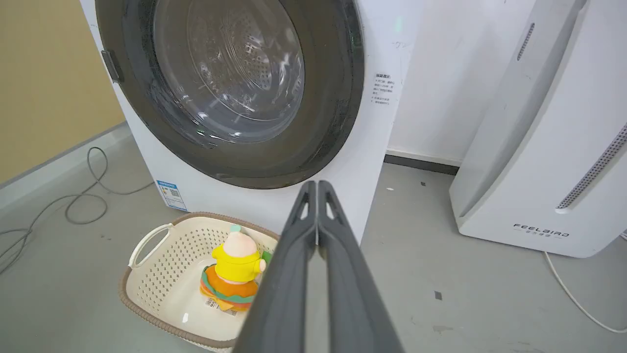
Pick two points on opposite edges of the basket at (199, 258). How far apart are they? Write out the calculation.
True size: about 25.1 cm
Endpoints: (169, 332), (218, 215)
Size in the image = sqrt((218 - 169)^2 + (332 - 215)^2) = 127 px
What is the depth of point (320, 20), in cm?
31.4
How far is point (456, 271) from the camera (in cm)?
64.6
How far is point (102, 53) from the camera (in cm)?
43.2
